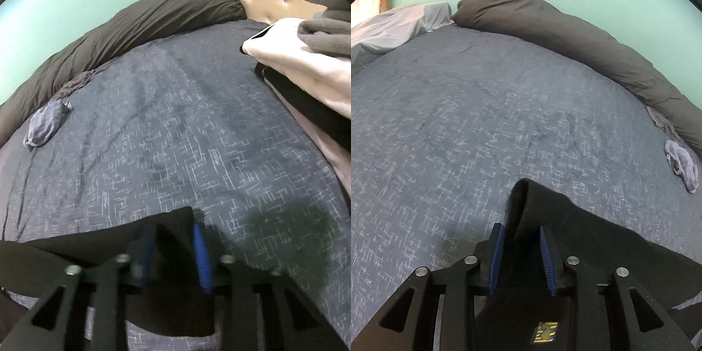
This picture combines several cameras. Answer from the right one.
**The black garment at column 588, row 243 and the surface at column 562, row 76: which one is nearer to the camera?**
black garment at column 588, row 243

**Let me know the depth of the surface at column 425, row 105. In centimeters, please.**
23.2

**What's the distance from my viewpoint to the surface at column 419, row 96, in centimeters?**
24.2

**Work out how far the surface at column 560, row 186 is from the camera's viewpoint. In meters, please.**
0.226

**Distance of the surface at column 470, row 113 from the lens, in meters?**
0.247

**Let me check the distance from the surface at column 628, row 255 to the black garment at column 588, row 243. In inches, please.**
3.0

